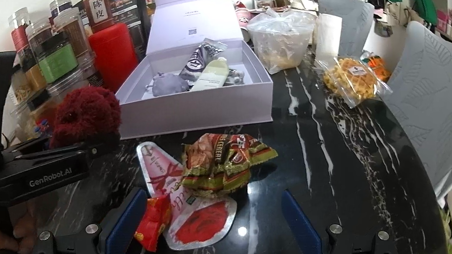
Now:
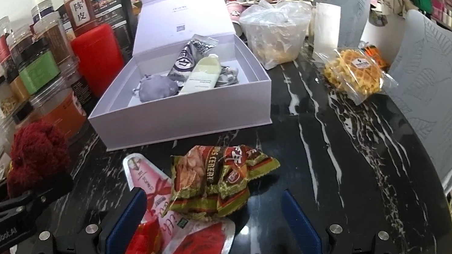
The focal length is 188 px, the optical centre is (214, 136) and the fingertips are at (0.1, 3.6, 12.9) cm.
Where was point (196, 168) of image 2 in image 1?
[206, 151]
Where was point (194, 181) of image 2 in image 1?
[204, 162]
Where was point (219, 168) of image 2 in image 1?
[226, 151]
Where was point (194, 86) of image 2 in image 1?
[204, 85]
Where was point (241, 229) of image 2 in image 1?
[242, 207]
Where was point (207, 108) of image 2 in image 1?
[214, 104]
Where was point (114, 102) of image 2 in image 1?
[129, 96]
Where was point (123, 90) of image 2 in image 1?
[136, 86]
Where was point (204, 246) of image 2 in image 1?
[209, 221]
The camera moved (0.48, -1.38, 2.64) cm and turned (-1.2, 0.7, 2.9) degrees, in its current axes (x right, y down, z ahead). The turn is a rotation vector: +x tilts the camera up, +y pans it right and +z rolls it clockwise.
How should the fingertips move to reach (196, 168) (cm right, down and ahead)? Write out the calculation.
Match in image 1: (206, 151)
Lens distortion: small
Without the rotation = (206, 151) rotated by (1.2, -0.7, -2.9) degrees = (204, 147)
Disparity in y = 147 - 168 = -21 px
Pixels from centre = 147 - 136 = 11 px
Depth = (focal length * move down - pixels from centre * move ahead) / disparity = (188 * (-1.38) - 11 * 2.64) / (-21) = (-259.44 - 29.04) / (-21) = -288.48 / (-21) = 13.7 cm
Right of the camera = (x - centre x) * depth / focal length = (196 - 214) * 13.7 / 188 = -1.3 cm
Down from the camera = (y - centre y) * depth / focal length = (168 - 136) * 13.7 / 188 = 2.3 cm
From the fingertips = (right, down, depth) - fingertips = (-1.3, 2.3, 13.7) - (0.1, 3.6, 12.9) = (-1.4, -1.3, 0.8) cm
Between the fingers? maybe
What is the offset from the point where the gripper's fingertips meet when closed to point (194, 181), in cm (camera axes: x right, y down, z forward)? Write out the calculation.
Match in image 1: (204, 162)
Lens distortion: too large to triangulate
Depth by eye: about 13.4 cm
Right of the camera = (x - centre x) * depth / focal length = (194 - 214) * 13.4 / 188 = -1.4 cm
Down from the camera = (y - centre y) * depth / focal length = (181 - 136) * 13.4 / 188 = 3.2 cm
From the fingertips = (right, down, depth) - fingertips = (-1.4, 3.2, 13.4) - (0.1, 3.6, 12.9) = (-1.5, -0.4, 0.5) cm
Between the fingers? maybe
